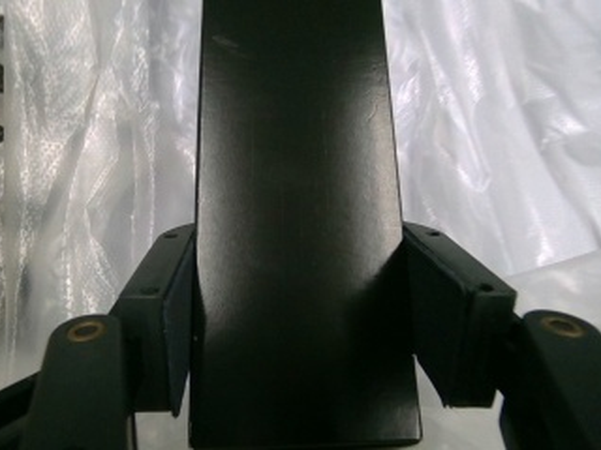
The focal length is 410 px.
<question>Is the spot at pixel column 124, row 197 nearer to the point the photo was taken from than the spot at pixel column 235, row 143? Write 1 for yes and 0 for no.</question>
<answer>0</answer>
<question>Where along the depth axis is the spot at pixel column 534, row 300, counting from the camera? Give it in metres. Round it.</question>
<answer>0.15 meters</answer>
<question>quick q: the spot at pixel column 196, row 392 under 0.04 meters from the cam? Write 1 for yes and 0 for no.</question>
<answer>0</answer>
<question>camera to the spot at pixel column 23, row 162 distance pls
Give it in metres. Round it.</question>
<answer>0.12 meters</answer>
